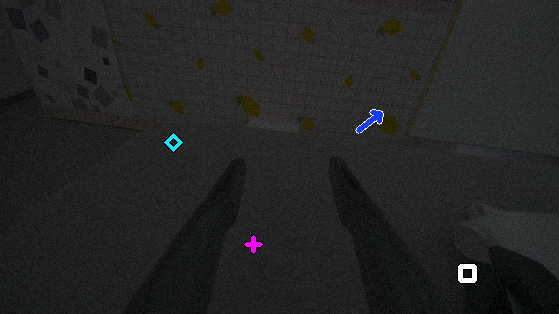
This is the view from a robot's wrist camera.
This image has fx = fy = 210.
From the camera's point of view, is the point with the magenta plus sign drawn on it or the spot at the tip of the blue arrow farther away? spot at the tip of the blue arrow
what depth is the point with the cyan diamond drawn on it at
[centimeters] 38
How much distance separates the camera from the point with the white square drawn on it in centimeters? 20
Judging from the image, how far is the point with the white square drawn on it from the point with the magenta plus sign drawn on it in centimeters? 21
